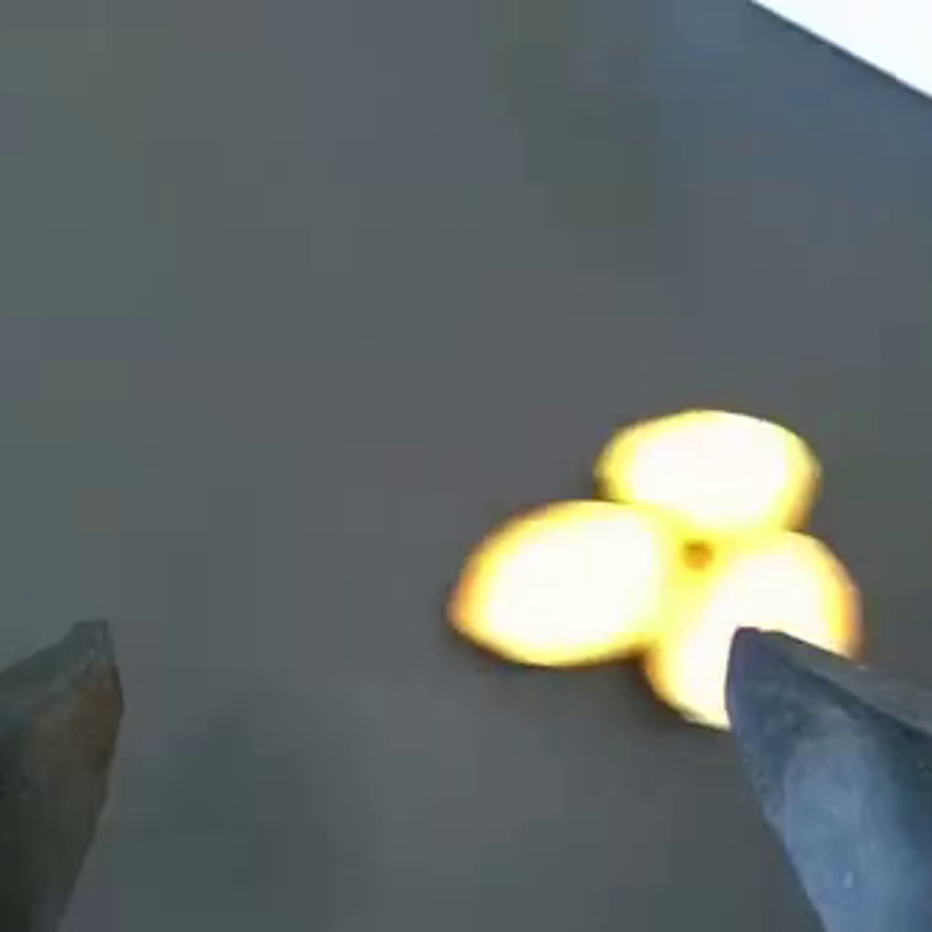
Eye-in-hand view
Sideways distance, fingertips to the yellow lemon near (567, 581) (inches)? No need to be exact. right 3 in
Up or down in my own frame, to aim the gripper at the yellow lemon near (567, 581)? down
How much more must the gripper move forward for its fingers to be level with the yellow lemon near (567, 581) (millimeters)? about 193 mm
